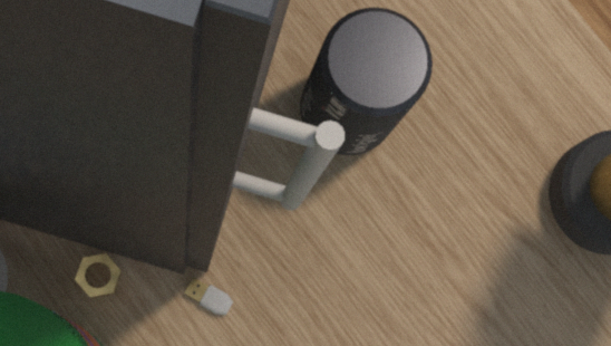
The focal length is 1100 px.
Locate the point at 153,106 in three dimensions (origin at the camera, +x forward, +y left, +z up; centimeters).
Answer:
(28.9, 4.0, 1.7)

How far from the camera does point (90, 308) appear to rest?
713 millimetres

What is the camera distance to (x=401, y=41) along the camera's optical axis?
641 millimetres

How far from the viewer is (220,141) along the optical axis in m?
0.332

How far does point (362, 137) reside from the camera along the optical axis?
2.269 feet

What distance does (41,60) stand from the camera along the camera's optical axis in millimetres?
275

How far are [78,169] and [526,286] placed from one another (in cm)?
41.0

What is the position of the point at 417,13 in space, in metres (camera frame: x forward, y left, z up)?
(0.776, -0.079, 0.112)

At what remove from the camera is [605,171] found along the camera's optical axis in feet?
2.305

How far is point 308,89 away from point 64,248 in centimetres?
19.1

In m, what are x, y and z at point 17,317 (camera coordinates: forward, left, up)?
(0.464, 0.122, -0.061)

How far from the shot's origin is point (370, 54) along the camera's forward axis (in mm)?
638

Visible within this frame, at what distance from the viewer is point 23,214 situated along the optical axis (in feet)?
2.117

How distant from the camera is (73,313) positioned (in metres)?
0.711
